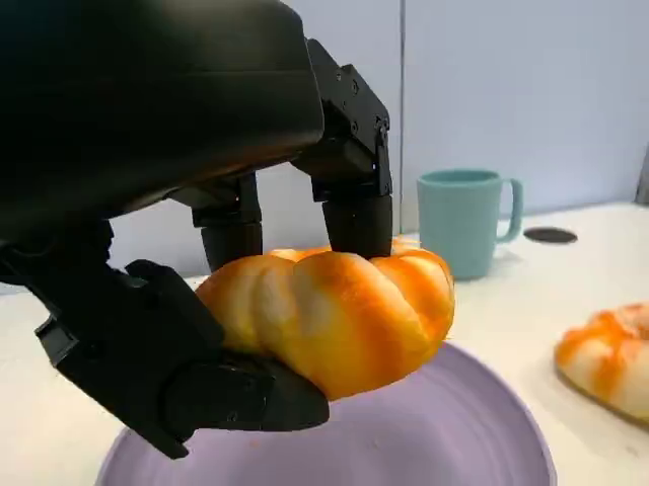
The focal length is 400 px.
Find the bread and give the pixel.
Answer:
[335, 309]

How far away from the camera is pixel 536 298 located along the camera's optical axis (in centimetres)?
29.9

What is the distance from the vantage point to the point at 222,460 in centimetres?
18.8

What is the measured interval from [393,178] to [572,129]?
20.9cm

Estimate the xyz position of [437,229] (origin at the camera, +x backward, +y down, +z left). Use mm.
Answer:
(-324, -12, -87)

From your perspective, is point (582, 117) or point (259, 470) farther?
point (582, 117)

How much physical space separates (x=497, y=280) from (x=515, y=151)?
18.0cm

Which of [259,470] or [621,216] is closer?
[259,470]

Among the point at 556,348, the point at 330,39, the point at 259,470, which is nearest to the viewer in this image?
the point at 259,470

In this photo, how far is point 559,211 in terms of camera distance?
467mm

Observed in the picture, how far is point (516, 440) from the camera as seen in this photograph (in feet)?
0.548

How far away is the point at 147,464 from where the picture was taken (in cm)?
18.3

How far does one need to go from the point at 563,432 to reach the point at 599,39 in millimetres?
402

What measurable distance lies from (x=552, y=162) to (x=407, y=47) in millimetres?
216

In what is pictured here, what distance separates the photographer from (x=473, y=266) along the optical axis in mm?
331

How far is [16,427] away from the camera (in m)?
0.227

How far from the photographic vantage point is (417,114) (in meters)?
0.398

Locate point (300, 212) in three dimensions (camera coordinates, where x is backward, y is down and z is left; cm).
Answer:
(-42.1, -3.4, 3.1)
